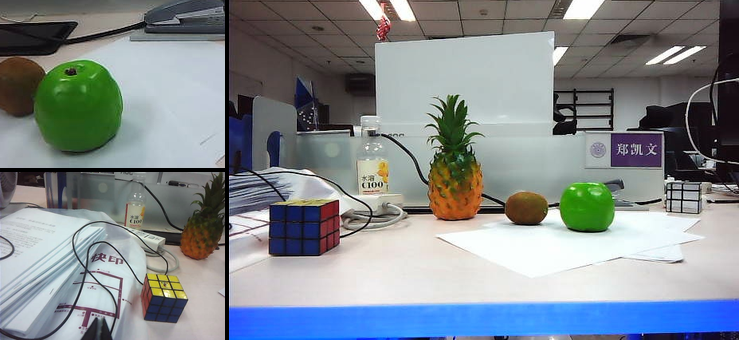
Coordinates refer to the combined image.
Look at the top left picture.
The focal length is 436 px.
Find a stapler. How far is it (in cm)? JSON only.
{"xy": [194, 14], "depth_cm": 59.1}
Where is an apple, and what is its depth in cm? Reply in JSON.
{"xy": [79, 105], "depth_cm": 36.5}
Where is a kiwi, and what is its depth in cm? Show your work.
Location: (14, 85)
Edge pixels: (4, 110), (21, 56)
Span in pixels = sqrt((21 - 4)^2 + (110 - 56)^2) = 57 px
True span: about 5.8 cm
Depth = focal length * true span / span in pixels = 436 * 5.8 / 57 = 44.4 cm
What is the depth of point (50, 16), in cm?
73.1
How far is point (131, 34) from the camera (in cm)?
61.9
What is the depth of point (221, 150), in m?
0.374
